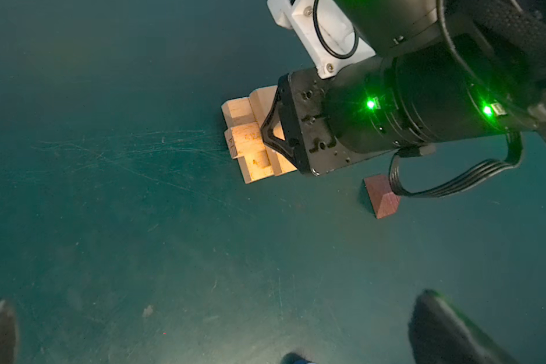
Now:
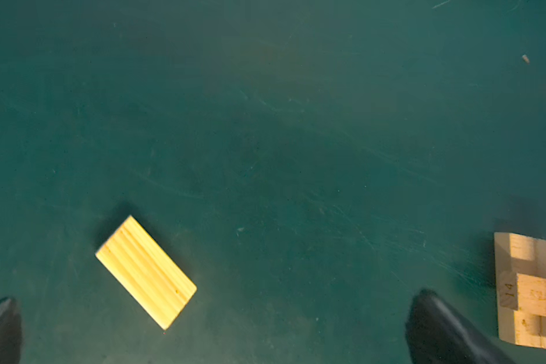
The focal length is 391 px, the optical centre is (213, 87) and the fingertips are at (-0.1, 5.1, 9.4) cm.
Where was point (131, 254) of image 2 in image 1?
out of view
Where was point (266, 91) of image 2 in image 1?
out of view
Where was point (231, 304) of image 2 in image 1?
out of view
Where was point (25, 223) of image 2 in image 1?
out of view
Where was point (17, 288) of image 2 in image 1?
out of view
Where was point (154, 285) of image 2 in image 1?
out of view
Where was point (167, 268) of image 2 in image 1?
out of view
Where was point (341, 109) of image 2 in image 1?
[53, 61]
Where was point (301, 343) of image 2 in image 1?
[67, 270]
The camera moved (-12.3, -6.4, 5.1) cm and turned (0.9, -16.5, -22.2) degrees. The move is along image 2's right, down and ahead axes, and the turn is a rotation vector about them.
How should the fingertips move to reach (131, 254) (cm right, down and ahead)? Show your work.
In image 1: out of view, so can't triangulate
Depth by eye: about 23.8 cm
Right of the camera: about -5.0 cm
Down from the camera: about 9.4 cm
Offset = (right, down, depth) - fingertips = (-5.0, 9.4, 23.8) - (-0.1, 5.1, 9.4) = (-4.9, 4.3, 14.4) cm
If I closed now, would that point be between the fingertips? no
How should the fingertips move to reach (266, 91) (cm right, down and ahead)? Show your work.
In image 1: out of view, so can't triangulate
Depth by eye: about 29.9 cm
Right of the camera = (x - centre x) * depth / focal length = (266 - 213) * 29.9 / 391 = 4.1 cm
Down from the camera = (y - centre y) * depth / focal length = (91 - 87) * 29.9 / 391 = 0.3 cm
Offset = (right, down, depth) - fingertips = (4.1, 0.3, 29.9) - (-0.1, 5.1, 9.4) = (4.2, -4.8, 20.5) cm
If I closed now, would that point be between the fingertips? no
